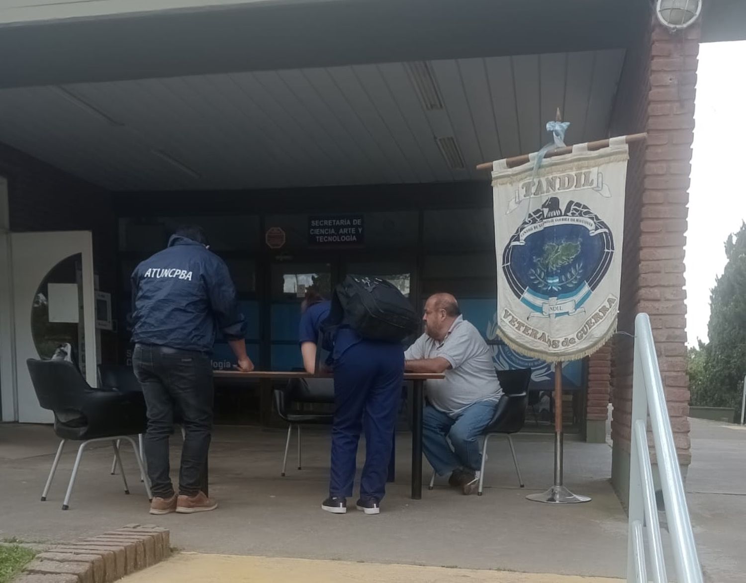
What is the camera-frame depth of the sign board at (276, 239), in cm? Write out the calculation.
Edge pixels: (275, 226), (275, 249)
Real size across the line of sight ≈ 28.9 cm
Size in pixels = 249 − 226 = 23 px
Focal length ≈ 670 px
Depth = focal length × real size / size in pixels = 670 × 28.9 / 23 = 841.9 cm
